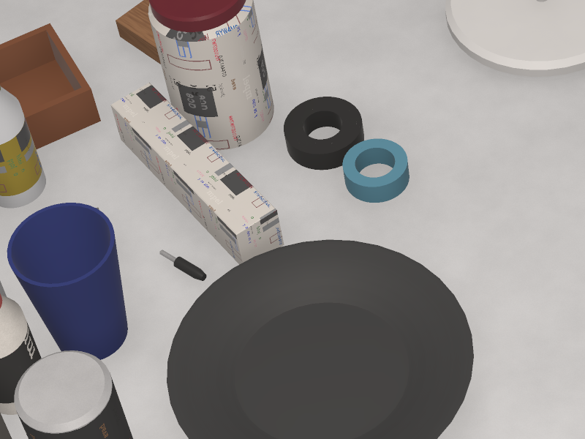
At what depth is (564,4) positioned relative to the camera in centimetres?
148.6

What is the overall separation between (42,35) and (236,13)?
0.788 feet

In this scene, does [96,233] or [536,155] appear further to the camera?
[536,155]

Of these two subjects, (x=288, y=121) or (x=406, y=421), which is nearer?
(x=406, y=421)

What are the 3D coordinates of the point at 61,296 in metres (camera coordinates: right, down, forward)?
(-0.164, 0.055, 1.249)

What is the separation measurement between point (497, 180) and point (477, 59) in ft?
0.428

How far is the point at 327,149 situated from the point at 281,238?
0.090m

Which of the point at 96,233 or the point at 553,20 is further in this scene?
the point at 553,20

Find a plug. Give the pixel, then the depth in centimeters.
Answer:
[185,266], 136.5 centimeters

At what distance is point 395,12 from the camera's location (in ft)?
5.031

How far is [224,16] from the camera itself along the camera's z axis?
134.5cm

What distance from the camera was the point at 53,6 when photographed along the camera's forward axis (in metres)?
1.596

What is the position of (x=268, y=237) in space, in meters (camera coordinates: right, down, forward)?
(-0.019, 0.014, 1.358)

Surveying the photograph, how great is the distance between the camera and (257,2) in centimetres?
156.5

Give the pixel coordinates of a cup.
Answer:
(67, 257)

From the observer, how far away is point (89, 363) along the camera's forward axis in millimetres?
1172

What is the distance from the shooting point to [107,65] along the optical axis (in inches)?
60.49

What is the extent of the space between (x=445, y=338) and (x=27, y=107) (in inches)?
17.68

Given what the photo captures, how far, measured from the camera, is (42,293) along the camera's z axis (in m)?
1.249
